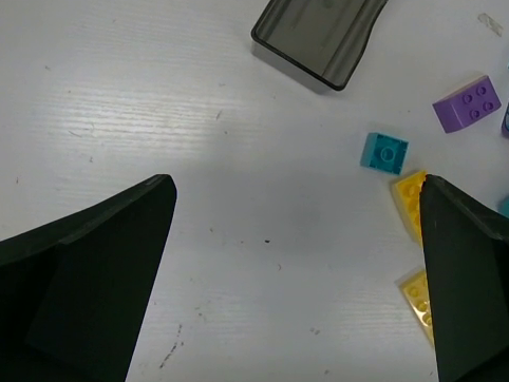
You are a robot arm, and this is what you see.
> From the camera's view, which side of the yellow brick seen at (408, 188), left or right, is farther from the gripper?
right
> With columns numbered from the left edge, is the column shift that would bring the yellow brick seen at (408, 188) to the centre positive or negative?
negative
